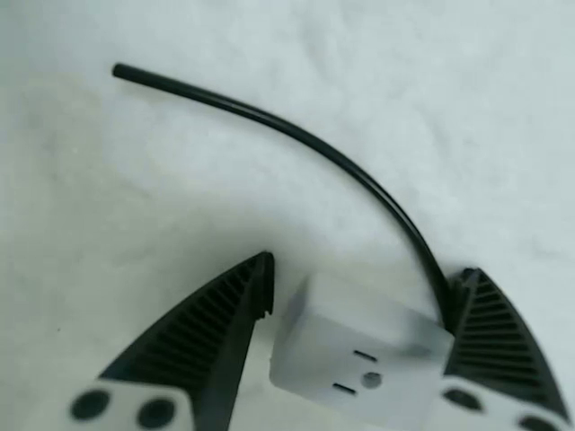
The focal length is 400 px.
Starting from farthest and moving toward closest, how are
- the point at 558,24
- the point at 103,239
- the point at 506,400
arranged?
the point at 103,239 → the point at 558,24 → the point at 506,400

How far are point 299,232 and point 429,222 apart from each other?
0.037 m

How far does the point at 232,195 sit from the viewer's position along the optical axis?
11.5 cm

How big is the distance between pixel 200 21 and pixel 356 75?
0.040 metres

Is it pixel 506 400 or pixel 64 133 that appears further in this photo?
pixel 64 133

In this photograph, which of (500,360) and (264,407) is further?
(264,407)

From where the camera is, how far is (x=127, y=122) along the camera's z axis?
4.33 inches

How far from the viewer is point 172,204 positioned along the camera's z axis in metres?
0.118

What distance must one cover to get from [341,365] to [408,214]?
1.79 inches

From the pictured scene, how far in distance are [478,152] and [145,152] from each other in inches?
3.53

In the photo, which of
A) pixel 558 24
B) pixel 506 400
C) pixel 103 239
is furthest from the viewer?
pixel 103 239

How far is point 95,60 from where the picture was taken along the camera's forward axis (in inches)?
4.13

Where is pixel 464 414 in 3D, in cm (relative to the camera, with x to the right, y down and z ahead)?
(2.9, 3.5, 7.1)

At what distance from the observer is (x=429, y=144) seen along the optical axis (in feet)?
0.350

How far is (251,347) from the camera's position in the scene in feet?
0.443

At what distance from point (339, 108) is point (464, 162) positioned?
1.43 inches

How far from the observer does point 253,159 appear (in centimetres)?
11.1

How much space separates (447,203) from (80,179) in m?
0.104

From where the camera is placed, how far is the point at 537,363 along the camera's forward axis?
3.32 inches

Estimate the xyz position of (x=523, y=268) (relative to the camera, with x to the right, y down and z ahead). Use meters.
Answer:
(0.066, 0.015, 0.117)

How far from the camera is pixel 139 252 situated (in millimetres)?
124

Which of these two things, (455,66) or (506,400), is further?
(455,66)

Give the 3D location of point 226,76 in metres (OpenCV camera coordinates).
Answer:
(-0.018, -0.036, 0.104)
